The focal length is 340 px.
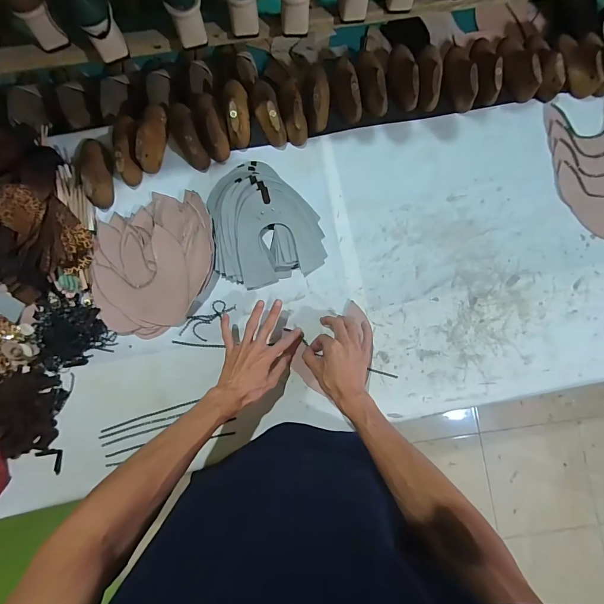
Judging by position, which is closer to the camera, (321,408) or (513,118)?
(321,408)

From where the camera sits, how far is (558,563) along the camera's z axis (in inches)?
52.49

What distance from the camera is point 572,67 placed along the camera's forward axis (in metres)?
0.686

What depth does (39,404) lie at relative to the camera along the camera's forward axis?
1.994 ft

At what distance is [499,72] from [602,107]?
0.816 feet

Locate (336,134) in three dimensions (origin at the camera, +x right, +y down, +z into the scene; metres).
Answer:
(0.069, -0.338, 0.679)

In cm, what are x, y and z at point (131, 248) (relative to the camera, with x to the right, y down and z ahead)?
(-31.6, -9.8, 62.2)

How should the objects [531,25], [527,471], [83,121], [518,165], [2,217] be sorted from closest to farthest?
[2,217]
[518,165]
[83,121]
[531,25]
[527,471]

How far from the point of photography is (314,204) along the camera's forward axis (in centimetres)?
66.8

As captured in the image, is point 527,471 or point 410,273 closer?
point 410,273

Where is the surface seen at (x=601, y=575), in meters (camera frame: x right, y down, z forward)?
(1.187, 1.084, 1.331)

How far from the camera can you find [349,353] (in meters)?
0.544

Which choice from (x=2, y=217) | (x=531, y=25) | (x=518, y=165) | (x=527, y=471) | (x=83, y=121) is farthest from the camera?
(x=527, y=471)

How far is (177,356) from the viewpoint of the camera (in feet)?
2.066

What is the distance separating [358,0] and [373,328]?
56.1 centimetres

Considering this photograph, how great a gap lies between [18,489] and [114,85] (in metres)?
0.829

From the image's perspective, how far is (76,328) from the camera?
618 millimetres

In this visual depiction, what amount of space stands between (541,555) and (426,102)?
1715 millimetres

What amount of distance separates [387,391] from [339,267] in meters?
0.250

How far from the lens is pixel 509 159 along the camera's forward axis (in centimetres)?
67.2

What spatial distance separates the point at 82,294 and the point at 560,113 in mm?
1016

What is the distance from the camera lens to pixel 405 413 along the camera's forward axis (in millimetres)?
615
